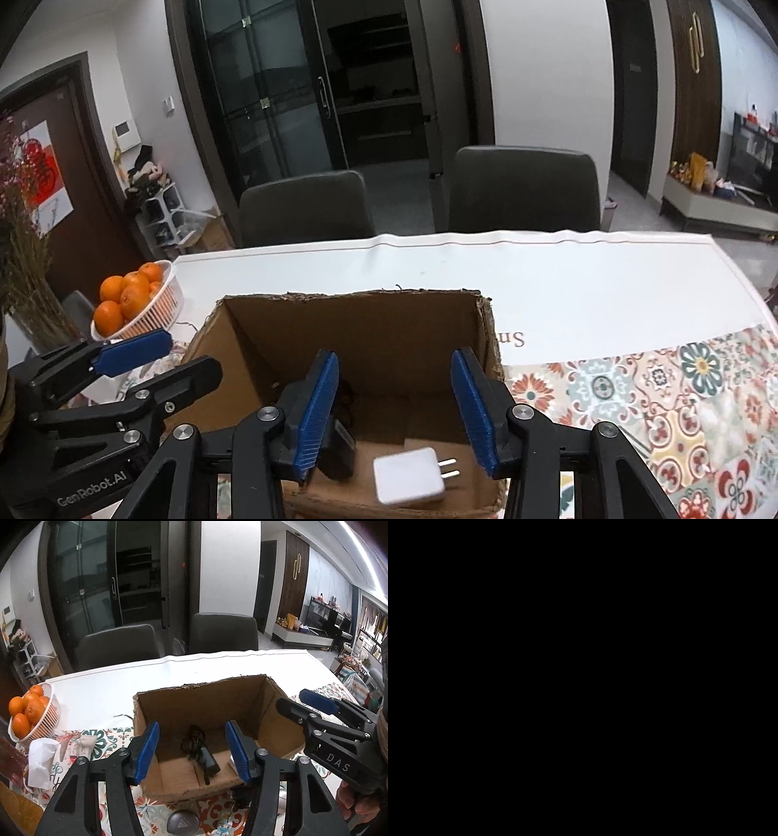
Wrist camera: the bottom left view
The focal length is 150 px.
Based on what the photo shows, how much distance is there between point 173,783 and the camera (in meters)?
0.236

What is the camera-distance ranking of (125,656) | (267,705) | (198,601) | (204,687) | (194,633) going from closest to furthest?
(204,687) < (267,705) < (125,656) < (194,633) < (198,601)

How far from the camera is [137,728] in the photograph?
167 mm

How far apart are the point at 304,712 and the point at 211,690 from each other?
0.150 m

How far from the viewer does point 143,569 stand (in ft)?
7.398

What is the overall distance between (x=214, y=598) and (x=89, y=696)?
1248 mm

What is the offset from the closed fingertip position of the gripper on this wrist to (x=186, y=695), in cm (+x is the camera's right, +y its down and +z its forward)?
(-0.8, -2.1, 9.8)

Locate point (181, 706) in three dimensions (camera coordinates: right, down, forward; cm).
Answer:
(-1.8, 3.5, 24.4)

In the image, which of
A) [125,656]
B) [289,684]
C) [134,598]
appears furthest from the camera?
[134,598]

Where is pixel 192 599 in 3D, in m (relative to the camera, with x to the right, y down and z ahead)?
(0.001, -0.764, 1.162)

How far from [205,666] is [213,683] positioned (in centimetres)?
30.6

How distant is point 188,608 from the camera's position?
4.456 feet

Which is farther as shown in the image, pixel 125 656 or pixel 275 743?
pixel 125 656

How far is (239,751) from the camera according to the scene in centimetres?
7.9

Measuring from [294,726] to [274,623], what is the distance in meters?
2.745

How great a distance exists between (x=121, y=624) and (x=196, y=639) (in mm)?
929

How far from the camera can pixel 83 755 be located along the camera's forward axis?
228mm

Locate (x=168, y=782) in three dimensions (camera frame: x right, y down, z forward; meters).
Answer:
(-0.045, 0.182, 0.236)

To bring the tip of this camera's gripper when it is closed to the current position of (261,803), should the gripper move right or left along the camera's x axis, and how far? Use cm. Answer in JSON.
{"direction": "right", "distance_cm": 2.7}

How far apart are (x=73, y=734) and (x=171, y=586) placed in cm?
144.4

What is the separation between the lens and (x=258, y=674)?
0.244 m

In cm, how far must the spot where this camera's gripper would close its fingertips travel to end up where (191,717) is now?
14.3

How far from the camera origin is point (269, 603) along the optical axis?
231.3 cm

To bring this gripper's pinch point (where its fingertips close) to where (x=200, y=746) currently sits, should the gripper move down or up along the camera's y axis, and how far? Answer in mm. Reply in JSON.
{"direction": "down", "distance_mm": 81}

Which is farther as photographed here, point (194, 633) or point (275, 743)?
point (194, 633)

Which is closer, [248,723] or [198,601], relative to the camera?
[248,723]

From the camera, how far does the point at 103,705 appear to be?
380mm
